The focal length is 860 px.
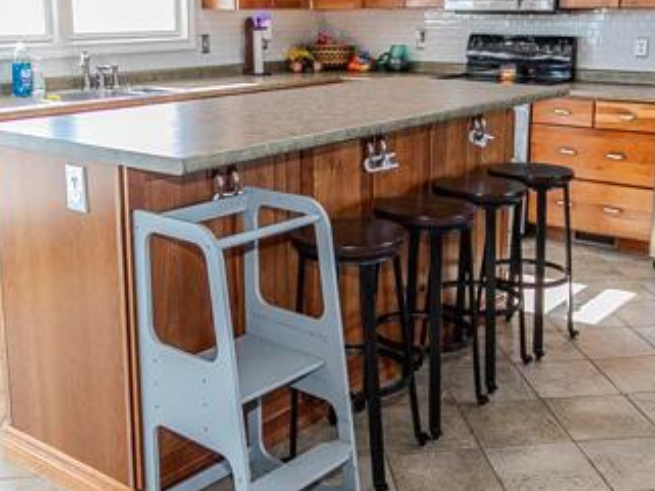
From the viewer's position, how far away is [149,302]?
87.9 inches

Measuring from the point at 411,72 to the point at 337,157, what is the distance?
344 cm

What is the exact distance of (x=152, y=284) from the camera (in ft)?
7.56

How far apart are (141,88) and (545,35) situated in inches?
102

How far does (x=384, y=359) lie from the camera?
3286 mm

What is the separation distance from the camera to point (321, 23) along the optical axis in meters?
6.48

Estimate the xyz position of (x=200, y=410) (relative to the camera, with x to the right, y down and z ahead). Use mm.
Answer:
(-312, 404, 2162)

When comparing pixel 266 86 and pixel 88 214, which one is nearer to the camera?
pixel 88 214

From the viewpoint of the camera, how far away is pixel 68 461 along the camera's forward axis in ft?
8.48

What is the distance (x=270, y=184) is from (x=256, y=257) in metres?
0.25

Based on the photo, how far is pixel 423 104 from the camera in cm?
308

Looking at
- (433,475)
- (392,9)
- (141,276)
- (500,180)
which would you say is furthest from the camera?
(392,9)

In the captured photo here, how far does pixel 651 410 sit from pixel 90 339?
192cm

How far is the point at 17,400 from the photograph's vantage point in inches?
107

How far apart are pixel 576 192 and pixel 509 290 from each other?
168 cm

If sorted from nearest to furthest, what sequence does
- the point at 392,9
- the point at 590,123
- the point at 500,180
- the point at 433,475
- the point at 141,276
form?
the point at 141,276 < the point at 433,475 < the point at 500,180 < the point at 590,123 < the point at 392,9

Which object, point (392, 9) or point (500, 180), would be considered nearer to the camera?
point (500, 180)

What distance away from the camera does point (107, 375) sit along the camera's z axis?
2385mm

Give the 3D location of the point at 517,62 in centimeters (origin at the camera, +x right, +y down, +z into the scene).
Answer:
(124, -120, 550)

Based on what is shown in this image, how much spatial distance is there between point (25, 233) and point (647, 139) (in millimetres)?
3398

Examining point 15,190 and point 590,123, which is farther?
point 590,123

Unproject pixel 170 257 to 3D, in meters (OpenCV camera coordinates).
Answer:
(-0.43, 0.03, 2.36)

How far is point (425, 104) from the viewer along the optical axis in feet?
10.1
